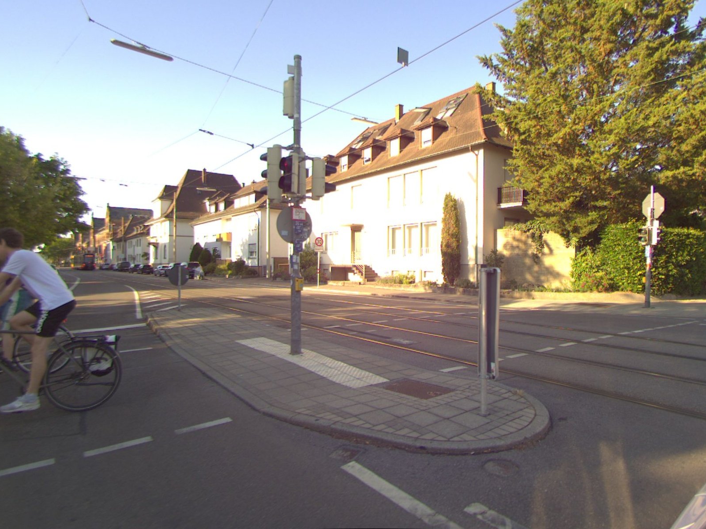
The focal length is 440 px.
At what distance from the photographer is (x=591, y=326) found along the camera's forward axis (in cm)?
977

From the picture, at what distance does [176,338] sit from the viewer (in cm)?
864

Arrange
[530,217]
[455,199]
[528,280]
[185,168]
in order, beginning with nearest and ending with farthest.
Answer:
1. [528,280]
2. [455,199]
3. [530,217]
4. [185,168]

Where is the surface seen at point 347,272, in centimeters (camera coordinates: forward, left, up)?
(3272, 41, -56)

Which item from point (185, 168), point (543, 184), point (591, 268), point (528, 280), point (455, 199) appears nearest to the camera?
point (543, 184)

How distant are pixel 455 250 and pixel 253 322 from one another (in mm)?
15051

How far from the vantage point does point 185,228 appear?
71.3 m

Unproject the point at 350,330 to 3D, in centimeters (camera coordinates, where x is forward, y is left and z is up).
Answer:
(953, 5, -138)

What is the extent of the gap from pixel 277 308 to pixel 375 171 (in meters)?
17.8

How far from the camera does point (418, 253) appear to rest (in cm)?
2635

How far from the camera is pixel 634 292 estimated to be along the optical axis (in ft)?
56.4

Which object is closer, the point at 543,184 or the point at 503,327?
the point at 503,327

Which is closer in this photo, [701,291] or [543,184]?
[543,184]

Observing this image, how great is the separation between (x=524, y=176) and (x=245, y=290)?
1500cm

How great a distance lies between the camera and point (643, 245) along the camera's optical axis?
16876 mm

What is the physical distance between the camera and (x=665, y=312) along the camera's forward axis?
1367cm

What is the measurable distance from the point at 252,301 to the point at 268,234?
86.9ft

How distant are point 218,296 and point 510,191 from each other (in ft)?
52.8

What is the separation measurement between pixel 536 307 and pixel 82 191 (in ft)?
138

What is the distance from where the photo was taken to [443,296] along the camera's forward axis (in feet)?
65.1

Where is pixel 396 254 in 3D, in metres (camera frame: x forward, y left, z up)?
(28.00, -2.83, 0.62)

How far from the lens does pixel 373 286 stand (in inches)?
1026

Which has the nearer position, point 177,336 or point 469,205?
point 177,336
